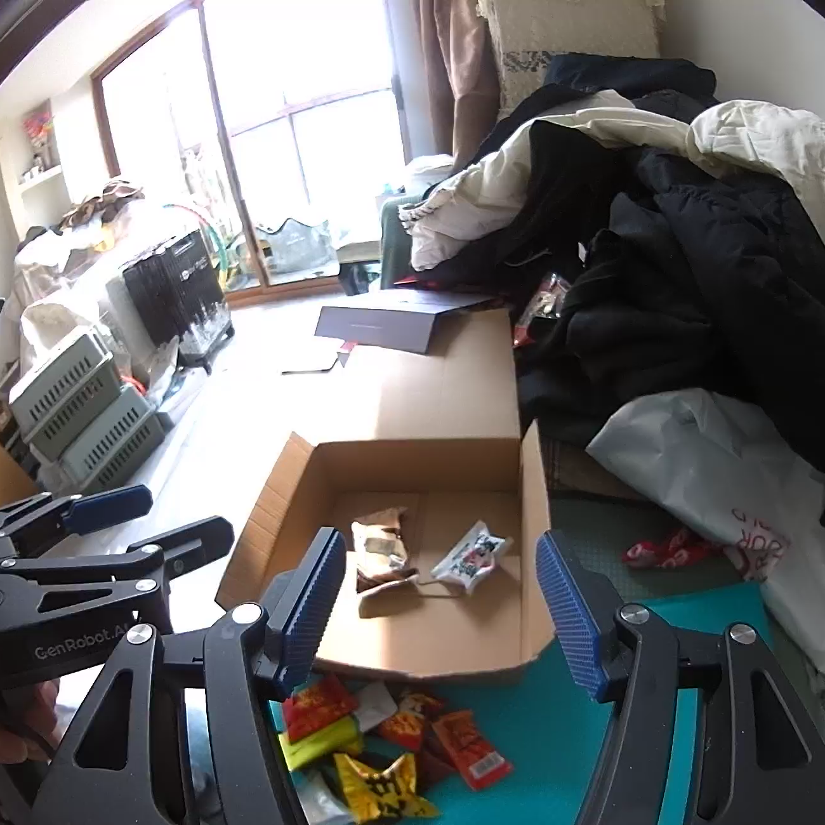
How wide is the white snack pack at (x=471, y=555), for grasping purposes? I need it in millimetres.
Somewhere near 68 mm.

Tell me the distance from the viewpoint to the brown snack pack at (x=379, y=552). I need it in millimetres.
Around 387 mm.

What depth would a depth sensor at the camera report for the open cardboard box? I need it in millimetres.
Around 321 mm.

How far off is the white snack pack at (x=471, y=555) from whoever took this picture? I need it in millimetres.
I'd estimate 363 mm.

